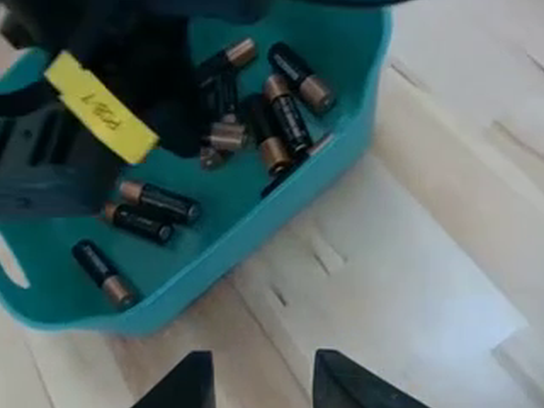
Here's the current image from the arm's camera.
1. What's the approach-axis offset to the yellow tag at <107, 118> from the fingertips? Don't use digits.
Nine centimetres.
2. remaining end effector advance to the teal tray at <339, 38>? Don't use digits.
Twenty-one centimetres.
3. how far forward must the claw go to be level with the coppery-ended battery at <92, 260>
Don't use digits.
Twenty centimetres.
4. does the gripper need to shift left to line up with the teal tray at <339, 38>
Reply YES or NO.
NO.
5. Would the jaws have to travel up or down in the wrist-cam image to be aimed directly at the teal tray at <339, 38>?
Up.
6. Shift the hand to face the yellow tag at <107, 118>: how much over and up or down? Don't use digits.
Left by four centimetres, then up by four centimetres.
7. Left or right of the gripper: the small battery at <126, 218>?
Left.
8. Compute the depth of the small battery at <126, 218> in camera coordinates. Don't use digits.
Thirty-one centimetres.
